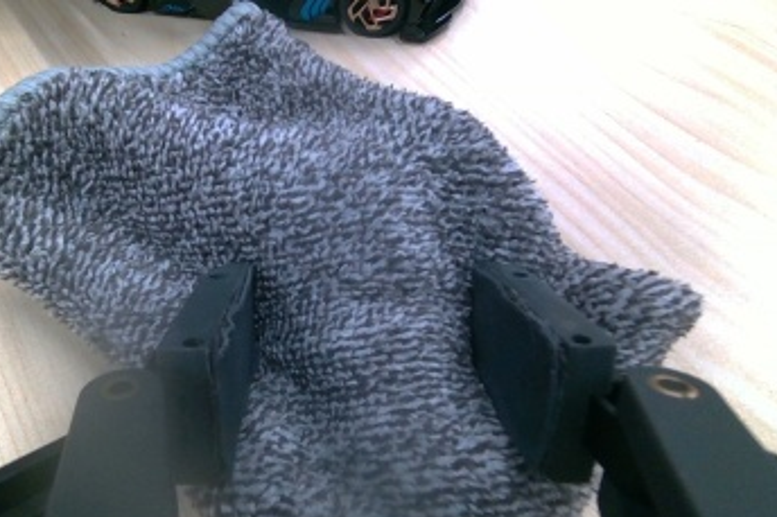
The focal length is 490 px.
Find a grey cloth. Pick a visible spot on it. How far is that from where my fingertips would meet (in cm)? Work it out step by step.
Where the fingertips would meet: pixel (358, 298), depth ≈ 11.2 cm
Grey cloth: pixel (123, 177), depth ≈ 10.1 cm
Ahead = object depth − fingertip depth = 10.1 − 11.2 = -1.1 cm
Right of the fingertips ≈ -4.9 cm
Down from the fingertips ≈ -2.6 cm
Total distance = √(ahead² + right² + down²) = √((-1.1)² + (-4.9)² + (-2.6)²) = 5.7 cm
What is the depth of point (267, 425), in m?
0.086
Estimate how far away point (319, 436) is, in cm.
8.7
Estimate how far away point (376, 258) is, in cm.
9.7
